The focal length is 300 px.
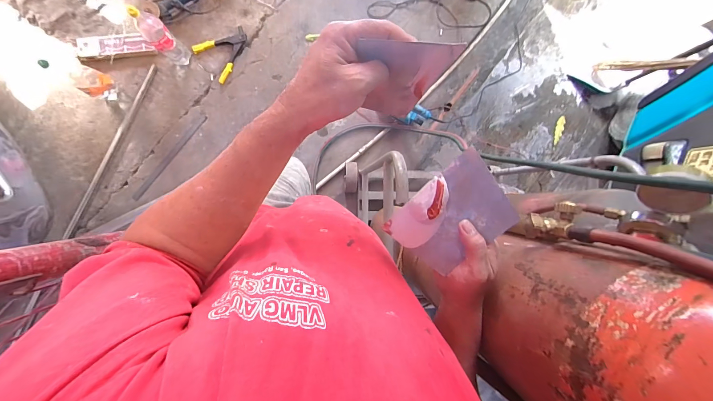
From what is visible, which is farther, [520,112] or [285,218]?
[520,112]

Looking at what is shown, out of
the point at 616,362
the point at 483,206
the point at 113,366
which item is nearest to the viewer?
the point at 113,366

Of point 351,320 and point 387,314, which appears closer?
point 351,320

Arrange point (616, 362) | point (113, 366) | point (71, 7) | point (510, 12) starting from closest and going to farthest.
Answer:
point (113, 366)
point (616, 362)
point (71, 7)
point (510, 12)

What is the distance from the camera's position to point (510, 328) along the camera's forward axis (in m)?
0.330

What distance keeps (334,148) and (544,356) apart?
1.345 meters

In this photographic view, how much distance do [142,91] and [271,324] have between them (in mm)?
1652

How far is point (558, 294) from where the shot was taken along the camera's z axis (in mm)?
290

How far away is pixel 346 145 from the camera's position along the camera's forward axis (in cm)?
153.9

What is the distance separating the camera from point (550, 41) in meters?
1.917

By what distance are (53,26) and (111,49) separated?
11.65 inches

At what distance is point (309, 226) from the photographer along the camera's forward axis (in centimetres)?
40.8

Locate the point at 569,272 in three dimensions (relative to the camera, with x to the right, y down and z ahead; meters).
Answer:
(0.213, 0.072, 0.299)

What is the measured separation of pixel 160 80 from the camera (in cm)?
142.8

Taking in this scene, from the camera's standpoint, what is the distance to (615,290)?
9.86 inches

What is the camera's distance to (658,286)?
233 mm

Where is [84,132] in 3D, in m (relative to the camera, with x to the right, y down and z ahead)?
(-1.263, -0.315, 1.390)

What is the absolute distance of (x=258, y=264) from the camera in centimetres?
29.3

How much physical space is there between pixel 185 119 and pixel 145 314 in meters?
1.481

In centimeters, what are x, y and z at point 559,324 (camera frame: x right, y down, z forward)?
(18.5, 11.3, 27.2)

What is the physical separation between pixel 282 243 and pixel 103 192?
4.909 feet

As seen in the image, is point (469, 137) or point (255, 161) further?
point (469, 137)

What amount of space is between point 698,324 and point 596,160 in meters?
0.845
